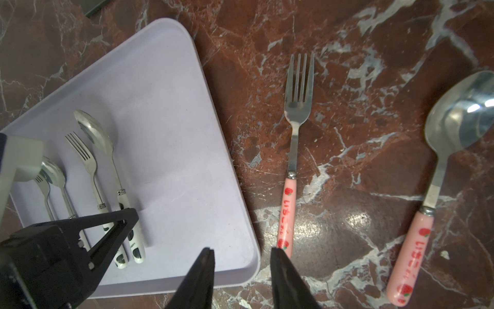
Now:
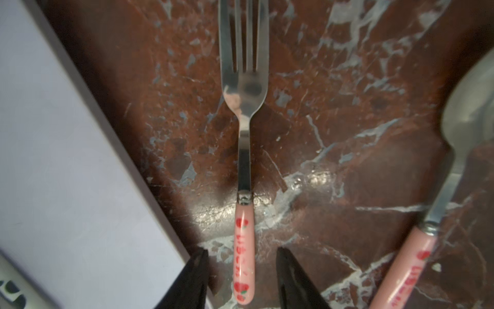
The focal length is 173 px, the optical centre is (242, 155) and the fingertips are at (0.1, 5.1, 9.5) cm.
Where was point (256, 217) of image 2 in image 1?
[297, 192]
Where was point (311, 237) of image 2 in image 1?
[337, 213]
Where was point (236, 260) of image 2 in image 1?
[281, 220]
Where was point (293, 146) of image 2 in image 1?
[325, 146]
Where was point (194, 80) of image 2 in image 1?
[268, 105]
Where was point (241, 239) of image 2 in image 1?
[287, 203]
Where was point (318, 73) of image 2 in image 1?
[341, 103]
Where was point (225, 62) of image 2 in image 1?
[288, 96]
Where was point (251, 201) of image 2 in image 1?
[295, 179]
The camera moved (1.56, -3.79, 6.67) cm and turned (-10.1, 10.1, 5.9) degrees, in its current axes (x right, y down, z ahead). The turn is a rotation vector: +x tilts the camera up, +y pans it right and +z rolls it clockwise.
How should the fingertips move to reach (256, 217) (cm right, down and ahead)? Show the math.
Same point in image 1: (297, 192)
Lens distortion: small
Without the rotation = (297, 192) rotated by (10.1, -10.1, -5.9) degrees = (266, 156)
Parallax in y = 156 - 217 = -61 px
Pixels from centre = 156 - 155 = 1 px
Depth = (focal length × move down - pixels from centre × move ahead) / parallax = (173 × (-3.79) - 1 × 6.67) / (-61) = (-655.67 - 6.67) / (-61) = -662.34 / (-61) = 10.9 cm
Right of the camera ≈ 0.9 cm
Down from the camera ≈ 3.7 cm
From the fingertips = (right, down, depth) - fingertips = (0.9, 3.7, 10.9) - (0.1, 5.1, 9.5) = (0.8, -1.4, 1.4) cm
Between the fingers? no
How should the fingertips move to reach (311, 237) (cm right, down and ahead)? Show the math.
Same point in image 1: (337, 213)
Lens distortion: small
Without the rotation = (337, 213) rotated by (10.1, -10.1, -5.9) degrees = (301, 170)
Parallax in y = 170 - 237 = -67 px
Pixels from centre = 170 - 155 = 15 px
Depth = (focal length × move down - pixels from centre × move ahead) / parallax = (173 × (-3.79) - 15 × 6.67) / (-67) = (-655.67 - 100.05) / (-67) = -755.72 / (-67) = 11.3 cm
Right of the camera ≈ 4.5 cm
Down from the camera ≈ 5.0 cm
From the fingertips = (right, down, depth) - fingertips = (4.5, 5.0, 11.3) - (0.1, 5.1, 9.5) = (4.4, -0.1, 1.8) cm
Between the fingers? no
